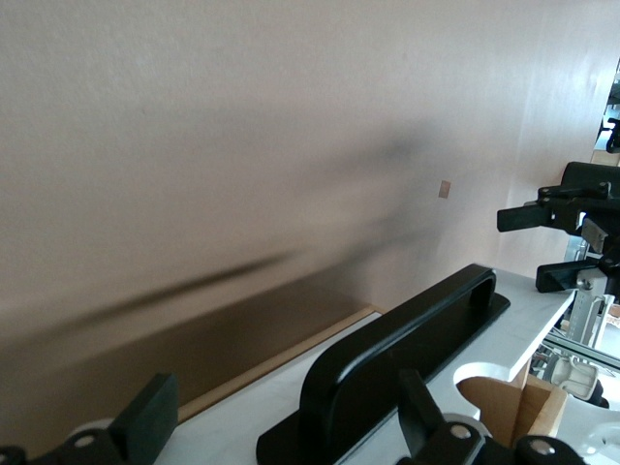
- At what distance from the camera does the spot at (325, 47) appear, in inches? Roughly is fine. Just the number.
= 12
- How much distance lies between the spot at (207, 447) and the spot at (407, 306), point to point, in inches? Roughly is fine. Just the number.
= 4
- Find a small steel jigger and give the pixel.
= no small steel jigger visible
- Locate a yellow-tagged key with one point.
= not found
